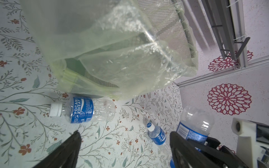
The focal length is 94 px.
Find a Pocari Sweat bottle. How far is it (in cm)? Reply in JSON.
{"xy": [85, 109], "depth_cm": 23.1}
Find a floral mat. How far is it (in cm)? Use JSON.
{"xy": [131, 110], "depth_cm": 40.1}
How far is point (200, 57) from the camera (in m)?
0.618
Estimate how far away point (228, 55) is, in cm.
47.2
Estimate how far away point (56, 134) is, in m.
0.231
